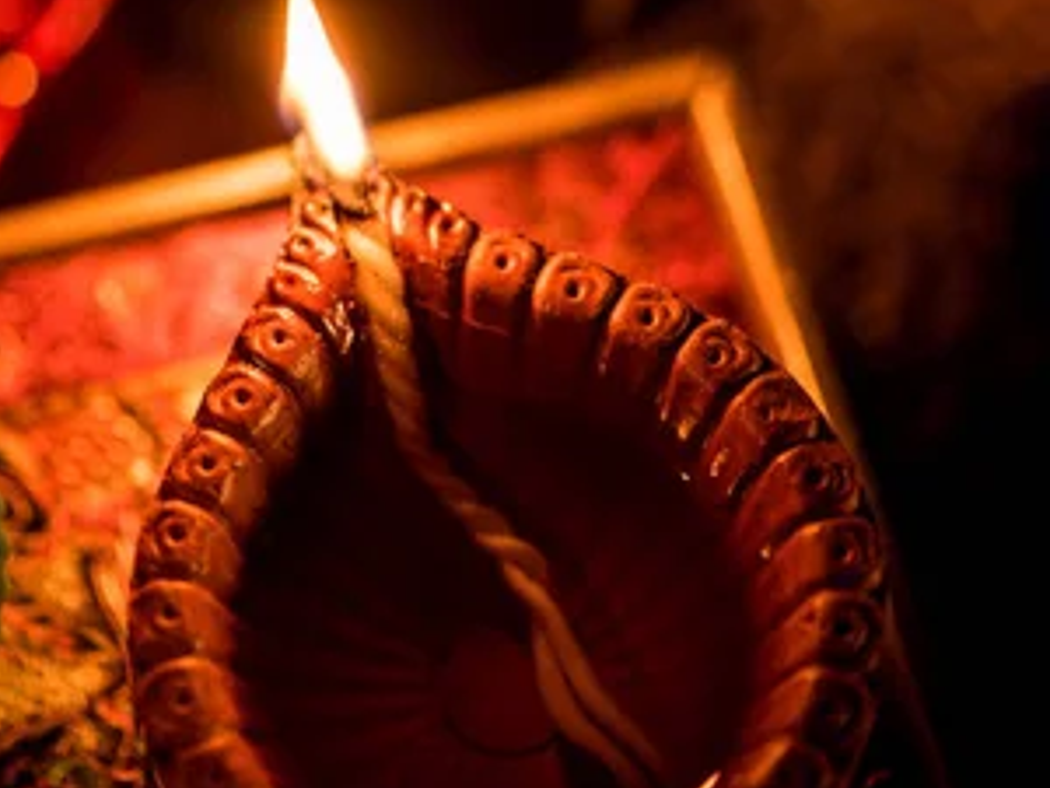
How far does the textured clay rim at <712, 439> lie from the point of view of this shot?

31.2 centimetres

